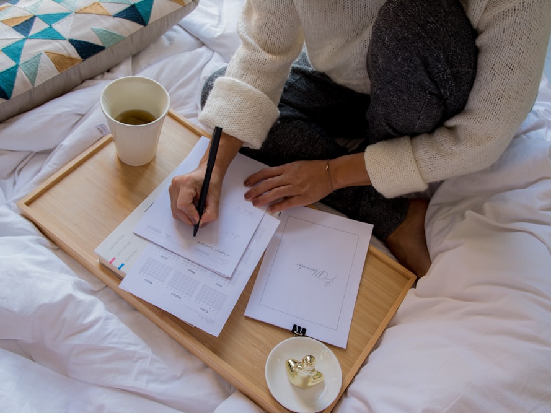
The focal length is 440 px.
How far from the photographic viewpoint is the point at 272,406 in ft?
2.19

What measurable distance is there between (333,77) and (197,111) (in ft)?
1.05

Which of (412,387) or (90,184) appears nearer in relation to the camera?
(412,387)

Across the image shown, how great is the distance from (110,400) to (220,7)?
102cm

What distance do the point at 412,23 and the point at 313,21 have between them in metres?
0.17

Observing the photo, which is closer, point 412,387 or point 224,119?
point 412,387

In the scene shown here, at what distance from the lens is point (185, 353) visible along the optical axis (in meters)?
0.73

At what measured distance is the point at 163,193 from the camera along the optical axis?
2.64ft

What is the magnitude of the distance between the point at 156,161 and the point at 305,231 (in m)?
0.33

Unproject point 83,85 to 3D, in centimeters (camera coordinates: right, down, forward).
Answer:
(-42, -27, 97)

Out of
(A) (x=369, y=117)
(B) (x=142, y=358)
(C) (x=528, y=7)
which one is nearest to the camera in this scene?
(C) (x=528, y=7)

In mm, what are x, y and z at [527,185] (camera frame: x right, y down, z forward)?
(472, -39, 831)

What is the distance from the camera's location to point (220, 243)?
0.75 metres

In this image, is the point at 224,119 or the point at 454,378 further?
the point at 224,119

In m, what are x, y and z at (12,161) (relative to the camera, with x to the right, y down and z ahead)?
(-0.53, -0.09, 0.89)

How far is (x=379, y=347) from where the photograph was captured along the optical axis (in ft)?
2.41

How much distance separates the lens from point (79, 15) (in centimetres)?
96

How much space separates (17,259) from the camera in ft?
2.30

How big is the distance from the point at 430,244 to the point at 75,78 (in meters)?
0.81

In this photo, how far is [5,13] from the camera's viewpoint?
0.94 metres

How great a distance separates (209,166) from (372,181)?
0.28 meters

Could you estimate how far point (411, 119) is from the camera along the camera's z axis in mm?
735

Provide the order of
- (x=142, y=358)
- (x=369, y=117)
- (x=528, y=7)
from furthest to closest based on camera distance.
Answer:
(x=369, y=117), (x=142, y=358), (x=528, y=7)
